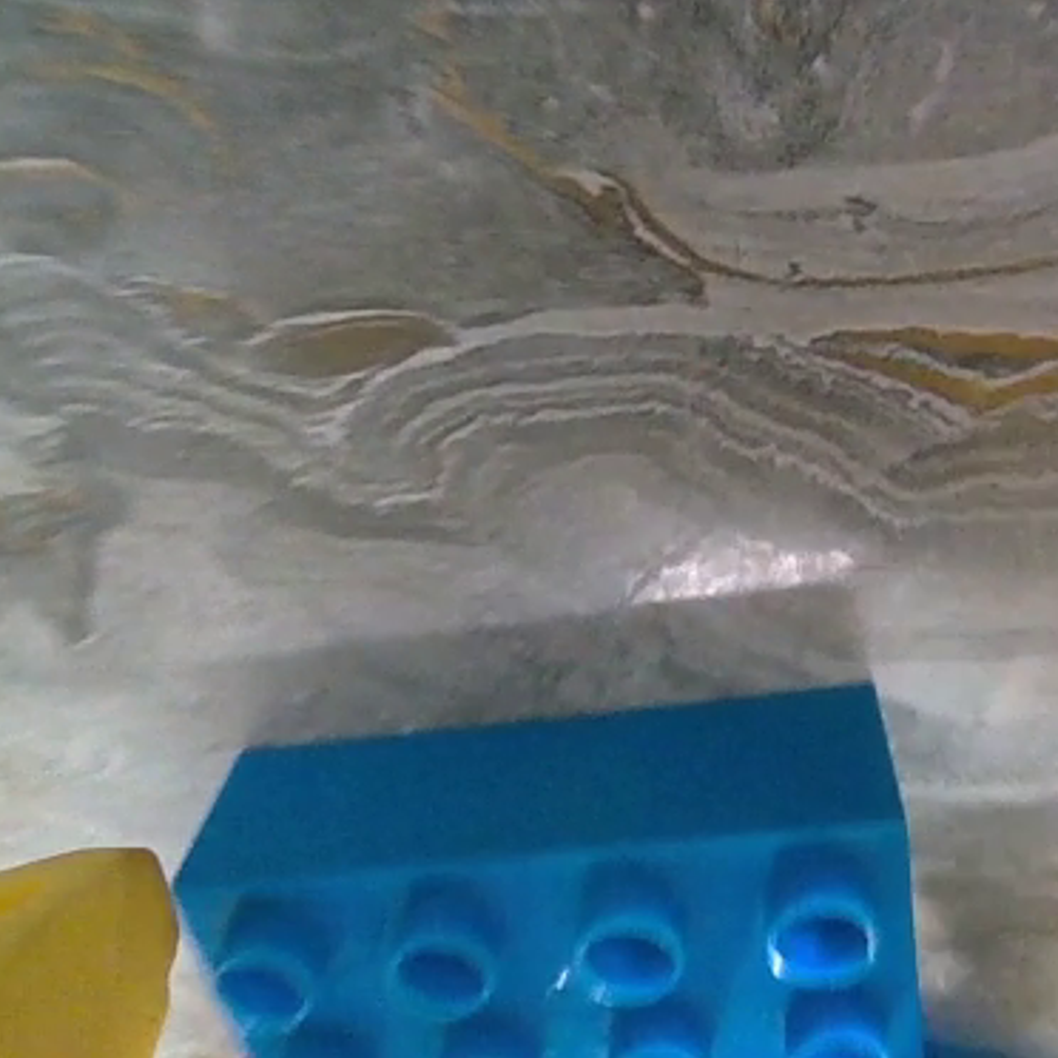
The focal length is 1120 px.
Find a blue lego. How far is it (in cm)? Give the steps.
Position in the image: (647, 908)
Edges: (208, 963), (909, 889)
Size in pixels = sqrt((909 - 208)^2 + (963 - 889)^2) = 705 px
Actual size ≈ 6.1 cm
Depth = focal length * actual size / size in pixels = 1120 * 6.1 / 705 = 9.7 cm
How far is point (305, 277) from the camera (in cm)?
9.1
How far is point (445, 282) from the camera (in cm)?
9.1
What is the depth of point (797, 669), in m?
0.107
